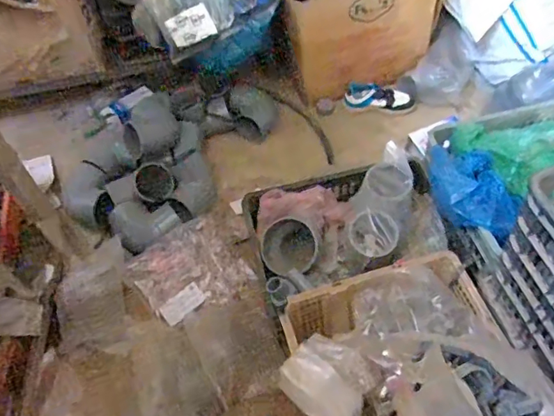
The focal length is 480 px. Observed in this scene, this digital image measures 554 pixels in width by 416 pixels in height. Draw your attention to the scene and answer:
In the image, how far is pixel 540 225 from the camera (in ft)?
2.014

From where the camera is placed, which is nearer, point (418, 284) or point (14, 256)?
point (418, 284)

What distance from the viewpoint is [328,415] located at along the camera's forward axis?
704 mm

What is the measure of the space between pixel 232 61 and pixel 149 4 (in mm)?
268

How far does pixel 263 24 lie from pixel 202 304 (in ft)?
2.512

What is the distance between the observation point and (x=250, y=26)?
1.317 meters

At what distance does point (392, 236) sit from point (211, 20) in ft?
2.358

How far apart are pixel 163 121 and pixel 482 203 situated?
2.843ft

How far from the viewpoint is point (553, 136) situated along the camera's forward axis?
1.025 meters

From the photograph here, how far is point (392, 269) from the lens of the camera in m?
0.885

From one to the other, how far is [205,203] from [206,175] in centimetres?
8.0

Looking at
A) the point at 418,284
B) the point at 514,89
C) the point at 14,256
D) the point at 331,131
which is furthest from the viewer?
the point at 331,131

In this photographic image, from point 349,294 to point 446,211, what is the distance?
269 millimetres

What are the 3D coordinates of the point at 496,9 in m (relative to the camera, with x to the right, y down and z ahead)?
(0.643, -0.581, 1.361)

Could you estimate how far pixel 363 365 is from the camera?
77.9cm

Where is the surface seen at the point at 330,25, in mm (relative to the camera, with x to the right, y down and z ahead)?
(151, -519, 1349)

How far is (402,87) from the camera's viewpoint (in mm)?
1474

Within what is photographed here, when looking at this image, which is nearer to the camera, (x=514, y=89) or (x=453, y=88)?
(x=514, y=89)

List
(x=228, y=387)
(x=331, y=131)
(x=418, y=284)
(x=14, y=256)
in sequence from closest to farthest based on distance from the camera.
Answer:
(x=418, y=284)
(x=228, y=387)
(x=14, y=256)
(x=331, y=131)

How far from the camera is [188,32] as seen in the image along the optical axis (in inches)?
47.64

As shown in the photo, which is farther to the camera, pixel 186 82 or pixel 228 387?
pixel 186 82

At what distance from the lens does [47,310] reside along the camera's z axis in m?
1.082

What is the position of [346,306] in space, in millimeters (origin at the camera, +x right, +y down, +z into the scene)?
(136, 191, 923)
